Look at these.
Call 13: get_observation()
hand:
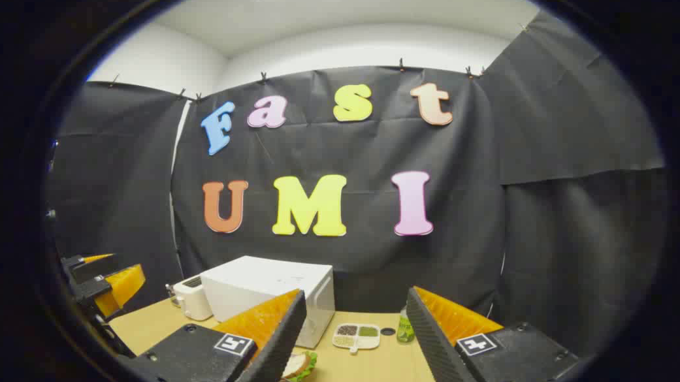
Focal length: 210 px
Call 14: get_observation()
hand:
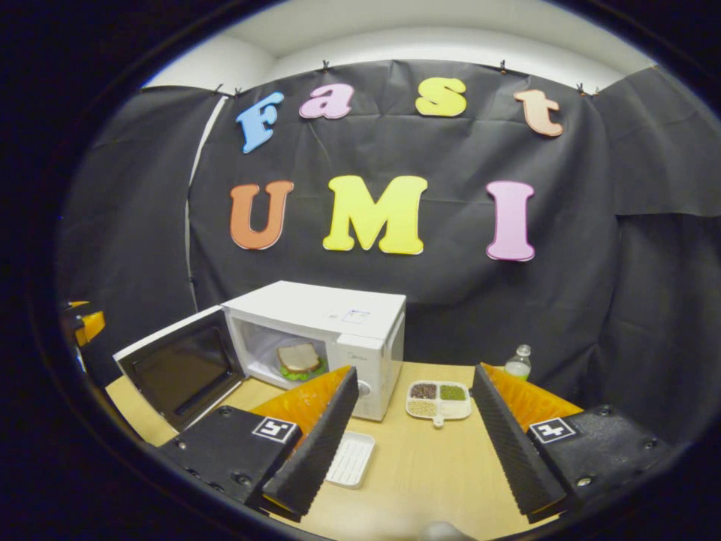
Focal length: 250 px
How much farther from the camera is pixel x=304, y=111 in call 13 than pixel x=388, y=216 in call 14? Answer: 23.3 cm
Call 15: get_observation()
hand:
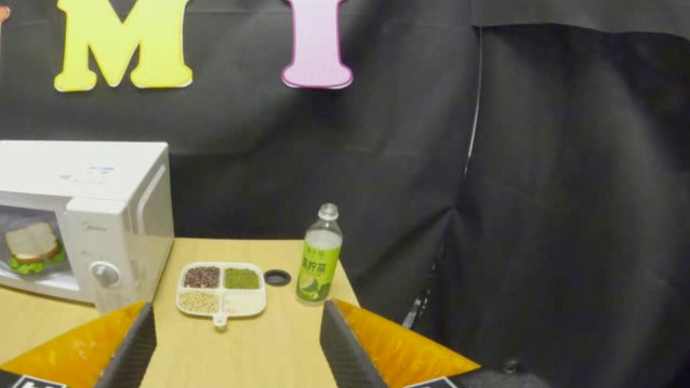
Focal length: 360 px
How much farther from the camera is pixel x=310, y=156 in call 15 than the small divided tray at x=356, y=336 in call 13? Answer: 31.6 cm
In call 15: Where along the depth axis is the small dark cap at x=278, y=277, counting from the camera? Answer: ~64.0 cm
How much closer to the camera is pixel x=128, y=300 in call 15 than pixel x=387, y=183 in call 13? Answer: 51.2 cm
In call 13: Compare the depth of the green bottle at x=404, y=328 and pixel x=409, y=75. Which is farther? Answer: pixel x=409, y=75
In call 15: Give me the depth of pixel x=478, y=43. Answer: ~82.7 cm
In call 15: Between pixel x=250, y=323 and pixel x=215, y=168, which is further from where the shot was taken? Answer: pixel x=215, y=168
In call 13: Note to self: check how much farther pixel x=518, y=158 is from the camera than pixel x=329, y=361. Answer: ~20.8 cm
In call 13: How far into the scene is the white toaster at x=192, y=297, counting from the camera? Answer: ~52.6 cm
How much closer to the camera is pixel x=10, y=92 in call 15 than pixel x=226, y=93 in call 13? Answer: 63.1 cm
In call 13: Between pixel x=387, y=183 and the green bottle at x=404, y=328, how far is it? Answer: ~67.3 cm
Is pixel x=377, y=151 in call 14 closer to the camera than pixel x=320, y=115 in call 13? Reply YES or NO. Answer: YES
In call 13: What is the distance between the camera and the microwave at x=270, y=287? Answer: ~52.3 cm
